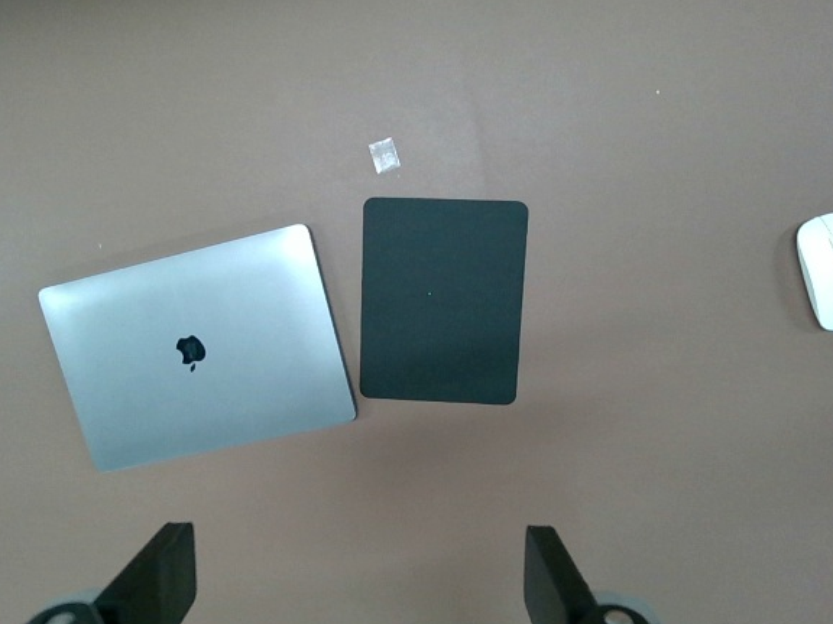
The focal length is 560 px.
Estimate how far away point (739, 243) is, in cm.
54.0
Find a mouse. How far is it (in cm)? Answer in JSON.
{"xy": [829, 272], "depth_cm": 51.8}
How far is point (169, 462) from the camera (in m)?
0.621
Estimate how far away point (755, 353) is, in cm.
55.5
